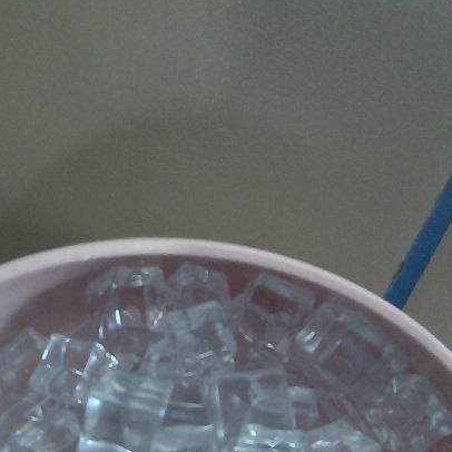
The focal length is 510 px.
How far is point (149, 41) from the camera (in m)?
0.203
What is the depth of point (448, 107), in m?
0.212
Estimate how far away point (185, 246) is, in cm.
11.6
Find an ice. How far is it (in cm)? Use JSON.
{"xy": [126, 405], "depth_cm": 15.8}
